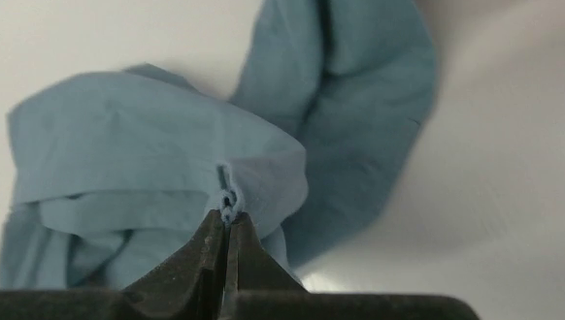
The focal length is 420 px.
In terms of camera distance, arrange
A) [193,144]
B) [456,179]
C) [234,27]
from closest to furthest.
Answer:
1. [456,179]
2. [193,144]
3. [234,27]

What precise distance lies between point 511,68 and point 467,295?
0.141 m

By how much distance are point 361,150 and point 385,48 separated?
6.9 centimetres

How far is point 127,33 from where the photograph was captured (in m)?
0.407

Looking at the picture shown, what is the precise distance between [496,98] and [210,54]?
22.0cm

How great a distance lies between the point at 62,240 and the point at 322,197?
21.9cm

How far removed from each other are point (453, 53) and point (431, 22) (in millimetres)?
29

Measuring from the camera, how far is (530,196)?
0.251 metres

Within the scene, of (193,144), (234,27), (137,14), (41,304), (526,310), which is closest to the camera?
(41,304)

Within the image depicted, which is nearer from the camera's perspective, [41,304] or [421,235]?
[41,304]

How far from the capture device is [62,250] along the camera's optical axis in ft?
1.090

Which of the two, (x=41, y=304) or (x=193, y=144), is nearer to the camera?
(x=41, y=304)

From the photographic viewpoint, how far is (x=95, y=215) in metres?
0.313

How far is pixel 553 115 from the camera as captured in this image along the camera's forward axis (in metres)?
0.258

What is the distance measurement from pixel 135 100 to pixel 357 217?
0.181 meters

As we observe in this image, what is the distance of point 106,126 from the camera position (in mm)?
319

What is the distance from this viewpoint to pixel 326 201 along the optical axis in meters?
0.291

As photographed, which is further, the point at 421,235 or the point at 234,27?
the point at 234,27

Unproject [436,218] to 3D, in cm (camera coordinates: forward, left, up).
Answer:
(26.5, -9.3, -3.6)

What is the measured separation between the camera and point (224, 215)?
0.135m

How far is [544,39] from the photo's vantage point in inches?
10.66

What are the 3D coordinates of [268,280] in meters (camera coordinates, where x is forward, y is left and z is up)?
(0.084, 0.003, -0.024)

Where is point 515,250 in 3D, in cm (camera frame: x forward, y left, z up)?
(24.7, -13.0, -5.1)
